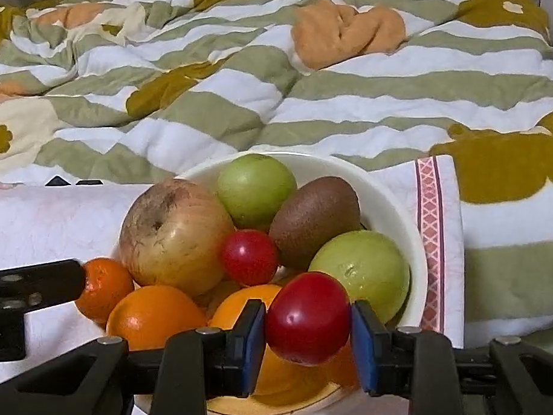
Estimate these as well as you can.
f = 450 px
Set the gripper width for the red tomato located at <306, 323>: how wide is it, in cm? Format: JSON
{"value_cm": 3.0}
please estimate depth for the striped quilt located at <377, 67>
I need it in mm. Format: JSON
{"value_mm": 762}
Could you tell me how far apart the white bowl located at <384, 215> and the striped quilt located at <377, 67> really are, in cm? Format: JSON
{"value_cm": 54.5}
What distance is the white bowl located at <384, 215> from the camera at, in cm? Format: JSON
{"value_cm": 28.2}
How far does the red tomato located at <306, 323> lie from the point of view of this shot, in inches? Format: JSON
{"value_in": 5.2}
